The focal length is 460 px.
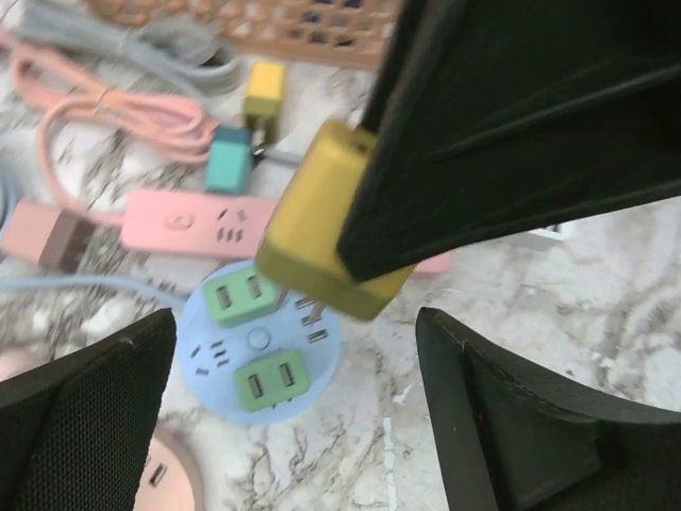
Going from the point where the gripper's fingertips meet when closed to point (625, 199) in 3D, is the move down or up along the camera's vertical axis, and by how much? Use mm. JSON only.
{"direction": "up", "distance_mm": 32}

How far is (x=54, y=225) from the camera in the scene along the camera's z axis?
0.302 meters

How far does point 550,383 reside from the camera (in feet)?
0.287

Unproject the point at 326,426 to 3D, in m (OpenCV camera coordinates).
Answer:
(-0.010, 0.120, 0.321)

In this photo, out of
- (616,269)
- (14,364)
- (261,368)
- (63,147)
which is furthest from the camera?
(616,269)

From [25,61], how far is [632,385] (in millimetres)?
521

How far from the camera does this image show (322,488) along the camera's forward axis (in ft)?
1.024

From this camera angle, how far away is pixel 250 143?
12.69 inches

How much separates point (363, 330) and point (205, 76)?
0.220m

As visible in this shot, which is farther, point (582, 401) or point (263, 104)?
point (263, 104)

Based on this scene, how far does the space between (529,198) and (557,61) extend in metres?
0.029

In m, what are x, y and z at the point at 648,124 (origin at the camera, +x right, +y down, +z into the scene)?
(0.062, -0.026, 0.096)

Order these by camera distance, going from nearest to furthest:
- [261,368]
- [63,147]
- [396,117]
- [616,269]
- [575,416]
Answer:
[575,416] < [396,117] < [261,368] < [63,147] < [616,269]

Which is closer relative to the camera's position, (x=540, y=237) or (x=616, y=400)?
(x=616, y=400)

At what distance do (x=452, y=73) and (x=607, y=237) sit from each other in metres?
0.347

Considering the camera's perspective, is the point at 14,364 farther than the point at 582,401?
Yes

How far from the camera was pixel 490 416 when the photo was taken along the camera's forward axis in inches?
3.58

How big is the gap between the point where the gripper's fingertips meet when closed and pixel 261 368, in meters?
0.116

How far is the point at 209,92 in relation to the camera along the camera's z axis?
356 mm

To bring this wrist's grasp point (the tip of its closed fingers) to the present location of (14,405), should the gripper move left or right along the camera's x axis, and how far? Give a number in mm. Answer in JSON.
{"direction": "left", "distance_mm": 37}

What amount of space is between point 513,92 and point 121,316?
0.999 ft

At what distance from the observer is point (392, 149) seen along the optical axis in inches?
4.02

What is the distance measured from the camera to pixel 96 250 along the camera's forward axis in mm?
327

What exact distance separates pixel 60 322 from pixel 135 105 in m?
0.167

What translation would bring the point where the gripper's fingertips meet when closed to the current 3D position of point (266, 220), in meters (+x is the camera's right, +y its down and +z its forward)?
(-0.037, -0.044, 0.171)

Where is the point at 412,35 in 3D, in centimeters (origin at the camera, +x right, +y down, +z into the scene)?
(1.8, -5.5, 11.8)

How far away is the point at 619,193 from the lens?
0.096m
